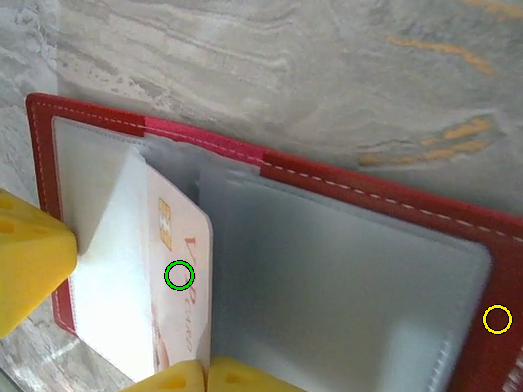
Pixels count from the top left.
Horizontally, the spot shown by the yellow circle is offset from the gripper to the right.
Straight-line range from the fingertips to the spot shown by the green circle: 26 millimeters.
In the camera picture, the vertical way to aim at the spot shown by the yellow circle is up.
